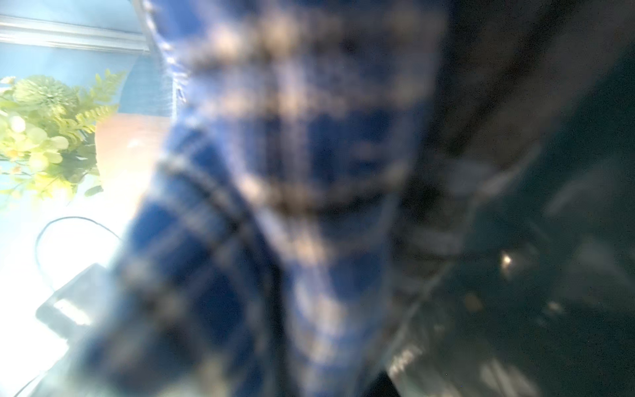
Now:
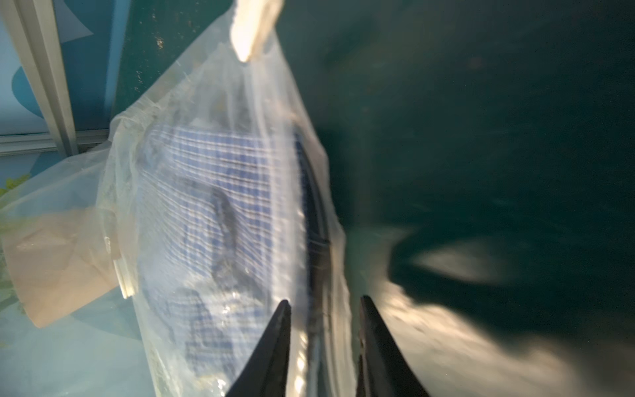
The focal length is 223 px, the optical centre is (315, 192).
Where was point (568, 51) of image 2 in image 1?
moved
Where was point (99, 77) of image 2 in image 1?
out of view
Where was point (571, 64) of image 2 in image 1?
moved
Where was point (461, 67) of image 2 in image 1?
moved
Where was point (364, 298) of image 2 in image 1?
moved
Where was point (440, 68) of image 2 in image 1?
moved
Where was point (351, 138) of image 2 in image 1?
moved
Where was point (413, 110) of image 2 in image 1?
moved
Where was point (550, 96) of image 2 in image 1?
moved
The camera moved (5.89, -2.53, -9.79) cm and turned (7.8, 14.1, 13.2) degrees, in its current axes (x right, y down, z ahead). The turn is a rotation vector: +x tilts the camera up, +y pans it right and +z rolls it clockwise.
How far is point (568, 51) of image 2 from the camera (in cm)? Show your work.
In image 1: it moved, so can't triangulate
Depth ~ 5.2 cm
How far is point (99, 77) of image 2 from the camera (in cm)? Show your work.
In image 1: out of view, so can't triangulate
Depth ~ 36.6 cm
